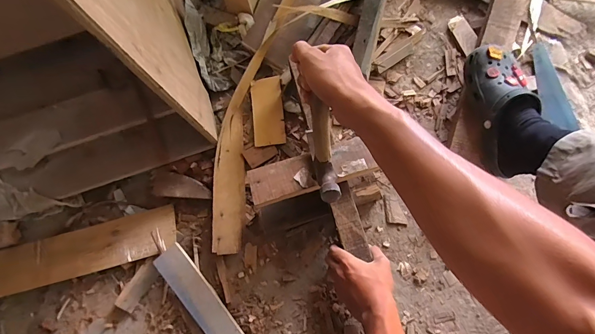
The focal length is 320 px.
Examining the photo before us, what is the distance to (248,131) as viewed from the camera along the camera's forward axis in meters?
0.720

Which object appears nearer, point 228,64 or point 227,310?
point 227,310

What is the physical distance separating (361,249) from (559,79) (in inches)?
22.72

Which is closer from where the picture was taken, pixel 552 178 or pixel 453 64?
pixel 552 178

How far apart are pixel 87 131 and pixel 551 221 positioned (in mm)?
795

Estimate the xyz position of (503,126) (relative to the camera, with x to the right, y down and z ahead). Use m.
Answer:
(0.359, -0.070, 0.545)

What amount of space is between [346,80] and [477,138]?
39.0cm

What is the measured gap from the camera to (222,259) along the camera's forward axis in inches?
25.29

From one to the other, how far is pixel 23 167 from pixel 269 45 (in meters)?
0.588

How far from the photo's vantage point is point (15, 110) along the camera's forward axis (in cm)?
72.9

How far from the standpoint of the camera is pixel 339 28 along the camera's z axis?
715mm

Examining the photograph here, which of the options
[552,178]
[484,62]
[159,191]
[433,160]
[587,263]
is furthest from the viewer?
[159,191]

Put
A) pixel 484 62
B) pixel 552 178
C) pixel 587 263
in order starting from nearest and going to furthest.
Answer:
pixel 587 263
pixel 552 178
pixel 484 62

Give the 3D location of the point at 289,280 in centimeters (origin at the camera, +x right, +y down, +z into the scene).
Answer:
(-1.6, 22.3, 62.9)

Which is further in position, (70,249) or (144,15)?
(70,249)

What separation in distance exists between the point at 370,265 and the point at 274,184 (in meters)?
0.203

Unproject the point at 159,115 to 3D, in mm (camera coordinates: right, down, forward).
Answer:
(-294, -110, 685)

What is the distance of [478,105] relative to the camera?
0.588 m

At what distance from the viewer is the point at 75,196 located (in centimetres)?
70.0

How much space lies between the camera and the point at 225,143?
0.689 metres

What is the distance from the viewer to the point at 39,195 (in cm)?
68.5

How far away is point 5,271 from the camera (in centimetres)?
67.2

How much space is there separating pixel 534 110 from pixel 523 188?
17.6 cm
